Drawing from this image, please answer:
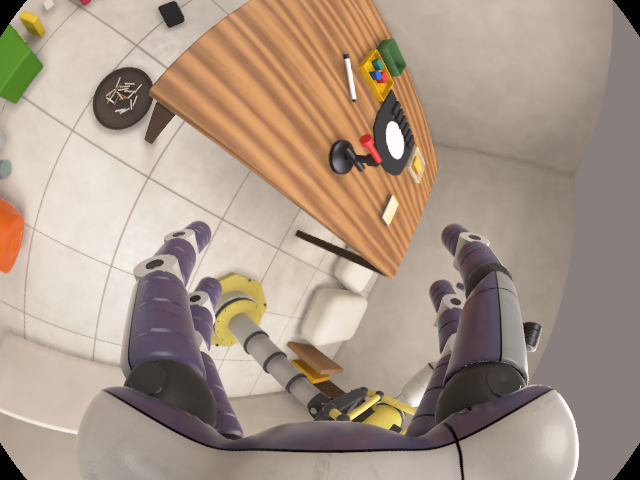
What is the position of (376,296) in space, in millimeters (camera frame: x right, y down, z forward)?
(739, 739, 2866)

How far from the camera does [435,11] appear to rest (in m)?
1.188

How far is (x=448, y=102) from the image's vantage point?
7.409ft

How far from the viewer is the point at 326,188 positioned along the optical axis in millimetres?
638

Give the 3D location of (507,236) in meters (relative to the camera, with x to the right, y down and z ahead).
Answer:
(2.290, -0.043, 2.133)

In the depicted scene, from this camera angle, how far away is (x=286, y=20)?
0.361 metres

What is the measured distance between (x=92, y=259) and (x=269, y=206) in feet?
3.710

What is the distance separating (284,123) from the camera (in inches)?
18.70

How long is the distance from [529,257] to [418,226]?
5.142 ft

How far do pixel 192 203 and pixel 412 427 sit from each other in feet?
4.194

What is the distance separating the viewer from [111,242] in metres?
0.803

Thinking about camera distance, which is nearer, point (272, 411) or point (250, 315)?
point (250, 315)

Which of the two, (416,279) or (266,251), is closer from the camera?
(266,251)

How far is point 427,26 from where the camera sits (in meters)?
1.410

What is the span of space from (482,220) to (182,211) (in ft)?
10.187

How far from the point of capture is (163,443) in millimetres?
25

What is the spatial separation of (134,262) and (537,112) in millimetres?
3823

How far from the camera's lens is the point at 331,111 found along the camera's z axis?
55.9 cm

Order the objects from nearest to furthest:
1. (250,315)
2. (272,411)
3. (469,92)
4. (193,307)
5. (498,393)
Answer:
(498,393) < (193,307) < (250,315) < (272,411) < (469,92)

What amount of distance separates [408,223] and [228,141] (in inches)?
39.41

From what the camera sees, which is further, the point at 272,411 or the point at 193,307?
the point at 272,411

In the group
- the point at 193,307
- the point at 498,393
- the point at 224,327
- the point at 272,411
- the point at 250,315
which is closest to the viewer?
the point at 498,393

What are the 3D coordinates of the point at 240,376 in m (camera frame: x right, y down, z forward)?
(-0.710, 1.219, 1.703)
